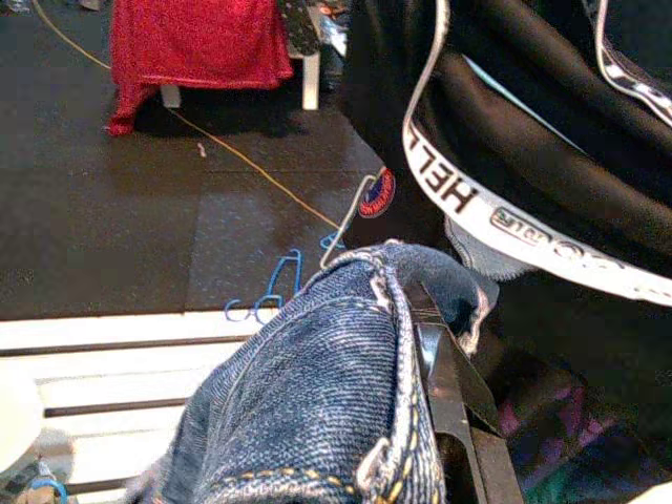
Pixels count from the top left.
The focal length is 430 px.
Question: What distance separates the denim garment seen at 315,410 from the camera? No need to be exact.
Answer: 60 millimeters

Question: Figure out whether the surface at 639,250 or the surface at 25,284 is nearer the camera.
Answer: the surface at 639,250

Question: depth from camera for the surface at 642,101
No need to be exact.
Answer: 185 millimeters

Question: Give the depth of the surface at 525,113 relative to the camera. No need to be exact.
Answer: 217 millimeters

Question: Estimate, in the real 3D scene, the distance from the surface at 639,250 to the denim garment seen at 315,410. No need to be exact.
Answer: 214 millimeters

Question: Say how far the surface at 642,101 is from the surface at 525,113. No need to be exact.
Answer: 49 millimeters

